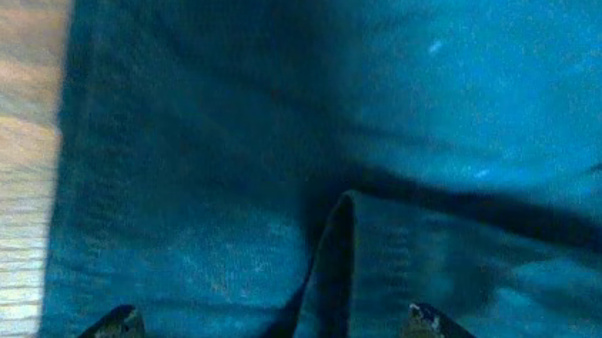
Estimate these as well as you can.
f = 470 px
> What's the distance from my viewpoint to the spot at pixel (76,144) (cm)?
12 centimetres.
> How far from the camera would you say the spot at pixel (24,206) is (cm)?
12 centimetres.
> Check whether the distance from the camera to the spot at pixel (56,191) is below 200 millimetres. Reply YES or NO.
YES.
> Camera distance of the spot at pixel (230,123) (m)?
0.13 metres.
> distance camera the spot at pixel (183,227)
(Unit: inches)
5 inches.
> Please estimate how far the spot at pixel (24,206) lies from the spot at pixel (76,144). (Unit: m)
0.02 metres.
